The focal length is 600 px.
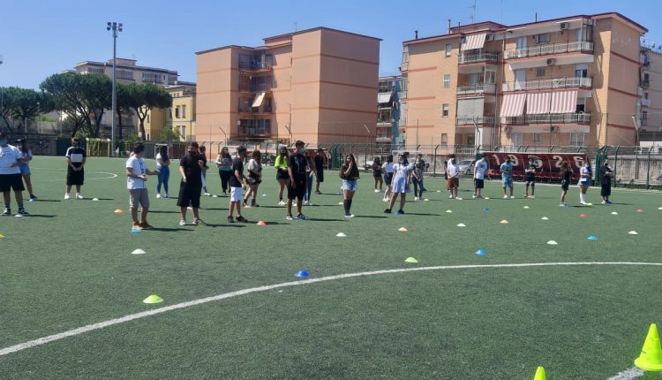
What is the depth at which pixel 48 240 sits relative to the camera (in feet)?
32.7

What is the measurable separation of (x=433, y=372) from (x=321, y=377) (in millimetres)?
856

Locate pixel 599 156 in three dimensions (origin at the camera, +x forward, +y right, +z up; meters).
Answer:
(37.66, 16.95, 2.09)

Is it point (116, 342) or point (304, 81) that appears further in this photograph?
point (304, 81)

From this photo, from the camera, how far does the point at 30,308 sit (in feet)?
19.3

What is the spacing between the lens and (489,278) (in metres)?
7.77

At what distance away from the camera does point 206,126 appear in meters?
78.3

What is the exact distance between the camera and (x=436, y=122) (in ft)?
192

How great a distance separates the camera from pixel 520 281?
765 centimetres

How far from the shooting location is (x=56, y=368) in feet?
14.4

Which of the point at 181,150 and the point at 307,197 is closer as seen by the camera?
the point at 307,197

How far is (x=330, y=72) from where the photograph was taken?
6506 cm

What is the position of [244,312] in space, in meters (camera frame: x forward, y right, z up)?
(5.96, -0.86, -1.22)

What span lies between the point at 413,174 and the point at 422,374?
17.5 metres

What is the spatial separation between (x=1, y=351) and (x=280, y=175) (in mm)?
11148

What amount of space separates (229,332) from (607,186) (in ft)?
64.7

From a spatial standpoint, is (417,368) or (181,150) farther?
(181,150)

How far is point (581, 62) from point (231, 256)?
4739 centimetres

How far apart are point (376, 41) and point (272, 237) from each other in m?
60.8

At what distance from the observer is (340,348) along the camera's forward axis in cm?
496

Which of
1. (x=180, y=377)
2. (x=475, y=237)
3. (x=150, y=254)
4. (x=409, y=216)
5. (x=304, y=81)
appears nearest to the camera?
(x=180, y=377)

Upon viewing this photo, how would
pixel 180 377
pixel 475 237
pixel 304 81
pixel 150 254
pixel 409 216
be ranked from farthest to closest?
pixel 304 81 → pixel 409 216 → pixel 475 237 → pixel 150 254 → pixel 180 377

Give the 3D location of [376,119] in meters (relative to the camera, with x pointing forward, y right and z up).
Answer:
(70.12, 5.34, 8.24)
